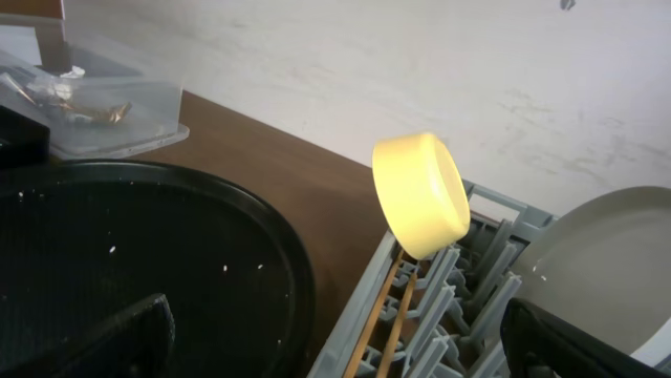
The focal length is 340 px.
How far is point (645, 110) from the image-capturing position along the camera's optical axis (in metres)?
0.465

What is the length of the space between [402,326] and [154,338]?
261 mm

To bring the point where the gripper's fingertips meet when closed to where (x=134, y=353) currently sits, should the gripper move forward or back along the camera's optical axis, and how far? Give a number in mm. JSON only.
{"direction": "back", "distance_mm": 17}

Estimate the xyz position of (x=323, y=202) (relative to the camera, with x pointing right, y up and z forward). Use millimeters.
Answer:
(-13, -21, 502)

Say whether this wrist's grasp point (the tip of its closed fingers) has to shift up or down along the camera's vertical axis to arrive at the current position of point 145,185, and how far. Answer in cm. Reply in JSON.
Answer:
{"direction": "up", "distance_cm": 3.8}

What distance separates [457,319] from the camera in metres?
0.333

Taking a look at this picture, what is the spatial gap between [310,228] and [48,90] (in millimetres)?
336

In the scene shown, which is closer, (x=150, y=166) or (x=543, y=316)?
(x=543, y=316)

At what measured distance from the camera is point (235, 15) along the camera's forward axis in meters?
0.670

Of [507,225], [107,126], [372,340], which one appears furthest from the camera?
[107,126]

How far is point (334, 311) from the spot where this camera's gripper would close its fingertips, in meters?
0.247

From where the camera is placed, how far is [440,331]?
309mm

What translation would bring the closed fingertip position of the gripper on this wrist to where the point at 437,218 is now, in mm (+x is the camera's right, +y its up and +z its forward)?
(71, 14, 135)

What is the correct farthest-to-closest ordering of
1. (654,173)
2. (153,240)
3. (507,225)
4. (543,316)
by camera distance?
1. (654,173)
2. (507,225)
3. (153,240)
4. (543,316)

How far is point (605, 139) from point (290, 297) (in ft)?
1.652

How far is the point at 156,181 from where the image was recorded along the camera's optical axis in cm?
42.2

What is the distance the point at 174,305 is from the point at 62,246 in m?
0.124

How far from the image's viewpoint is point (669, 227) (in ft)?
0.801

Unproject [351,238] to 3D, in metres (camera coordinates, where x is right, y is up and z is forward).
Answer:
(0.025, -0.066, 0.440)

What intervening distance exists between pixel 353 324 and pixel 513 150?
0.477 meters

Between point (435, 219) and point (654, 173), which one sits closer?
point (435, 219)

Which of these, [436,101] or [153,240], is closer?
[153,240]

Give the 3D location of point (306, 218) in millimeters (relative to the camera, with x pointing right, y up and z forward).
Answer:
(-34, -41, 453)

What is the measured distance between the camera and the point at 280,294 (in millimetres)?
322

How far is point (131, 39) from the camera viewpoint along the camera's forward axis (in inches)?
31.41

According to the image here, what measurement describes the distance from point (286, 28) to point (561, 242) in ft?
1.836

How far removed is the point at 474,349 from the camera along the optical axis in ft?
1.008
